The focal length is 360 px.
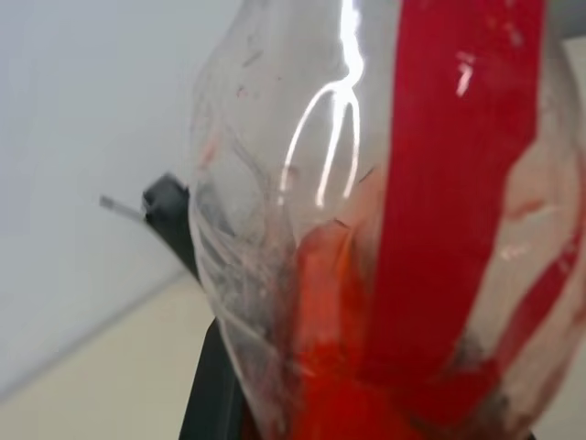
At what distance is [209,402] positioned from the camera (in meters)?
0.059

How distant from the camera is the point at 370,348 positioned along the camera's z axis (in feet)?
0.237

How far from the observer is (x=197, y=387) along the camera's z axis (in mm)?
63

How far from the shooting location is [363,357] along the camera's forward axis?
0.067m

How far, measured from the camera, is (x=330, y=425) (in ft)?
0.182

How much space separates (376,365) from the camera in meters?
0.067

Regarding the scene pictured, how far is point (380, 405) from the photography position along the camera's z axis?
60 mm

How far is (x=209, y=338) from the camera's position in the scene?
0.225 feet
